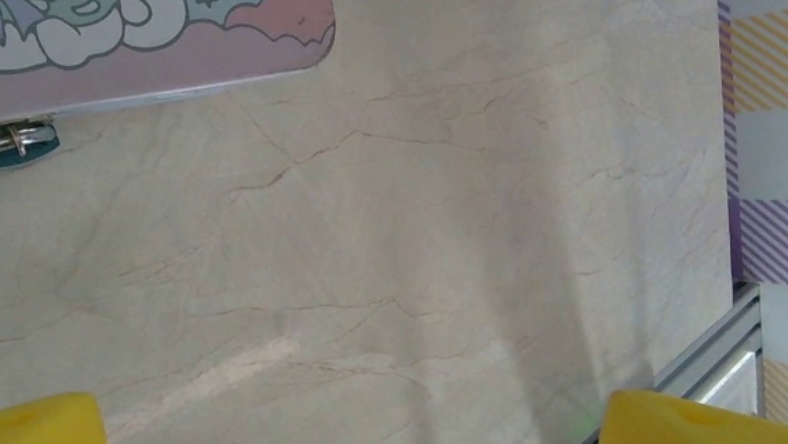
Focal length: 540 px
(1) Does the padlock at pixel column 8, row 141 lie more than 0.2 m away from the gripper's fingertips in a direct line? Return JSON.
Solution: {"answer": false}
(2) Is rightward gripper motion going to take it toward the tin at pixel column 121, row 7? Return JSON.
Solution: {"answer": false}
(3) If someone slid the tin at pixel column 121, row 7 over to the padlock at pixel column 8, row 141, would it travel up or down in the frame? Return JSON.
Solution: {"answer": "down"}
